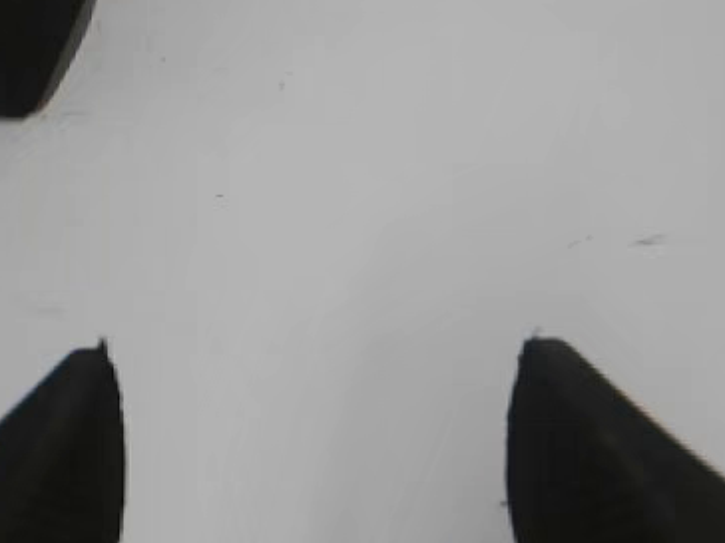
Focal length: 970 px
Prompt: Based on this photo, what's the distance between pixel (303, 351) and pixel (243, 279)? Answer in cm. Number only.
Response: 4.1

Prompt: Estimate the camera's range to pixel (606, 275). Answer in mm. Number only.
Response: 398

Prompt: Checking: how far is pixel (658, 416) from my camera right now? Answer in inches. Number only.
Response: 14.6

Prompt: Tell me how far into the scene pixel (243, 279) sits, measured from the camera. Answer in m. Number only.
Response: 0.401

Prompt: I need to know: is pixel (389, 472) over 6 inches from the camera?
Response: Yes

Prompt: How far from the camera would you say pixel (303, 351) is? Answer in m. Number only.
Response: 0.386

